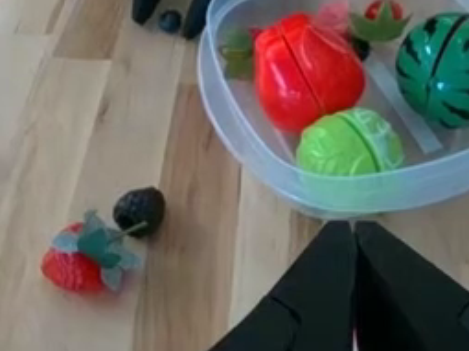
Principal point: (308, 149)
Give the blackberry's coordinates in the camera frame, in m, with axes x right, y up, z backward.
-0.083, -0.029, -0.294
Give the 3D coordinates of the striped melon relative to the camera origin, in m, with the axis convention x right, y up, z backward.
0.074, 0.040, -0.301
